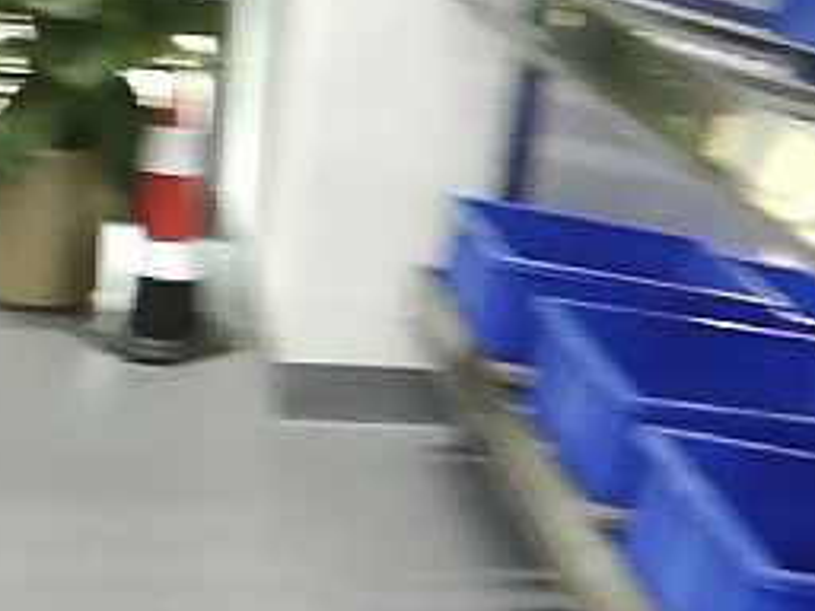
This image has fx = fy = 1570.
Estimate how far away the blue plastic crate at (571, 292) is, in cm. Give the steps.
Real span ≈ 45.9 cm
Opposite edges: (446, 272), (760, 324)
Span in the image = √((760 - 446)² + (324 - 272)²) = 318 px
Distance from the camera = focal length × real span / span in the image = 1570 × 45.9 / 318 = 226.6 cm
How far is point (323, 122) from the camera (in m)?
2.495
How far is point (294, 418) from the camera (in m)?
2.703
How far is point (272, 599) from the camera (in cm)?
219.4
